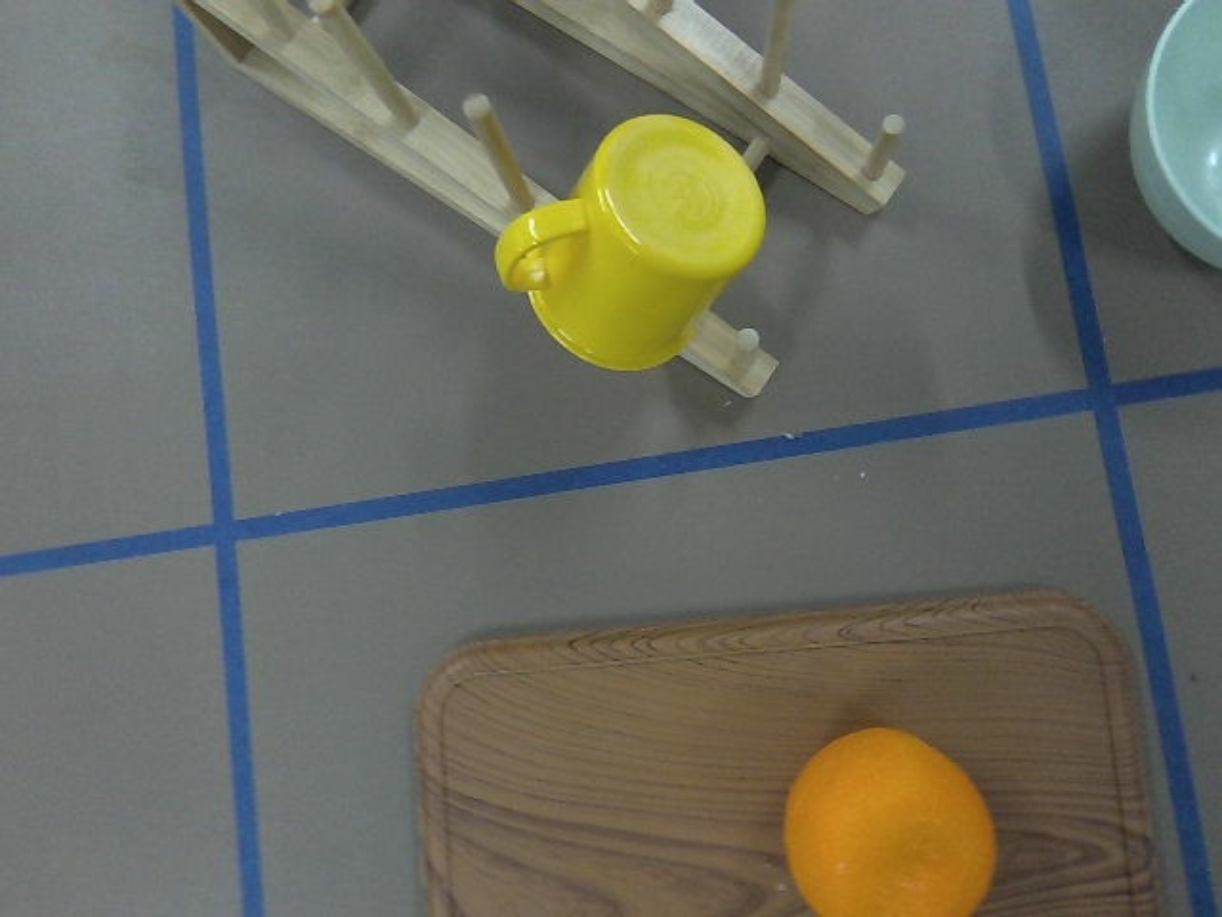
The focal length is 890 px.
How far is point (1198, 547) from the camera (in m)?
0.378
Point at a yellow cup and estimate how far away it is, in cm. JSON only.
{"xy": [621, 266], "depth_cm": 30.0}
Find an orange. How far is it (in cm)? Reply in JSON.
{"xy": [888, 822], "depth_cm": 31.3}
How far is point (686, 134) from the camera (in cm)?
31.2
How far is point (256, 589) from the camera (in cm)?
41.1
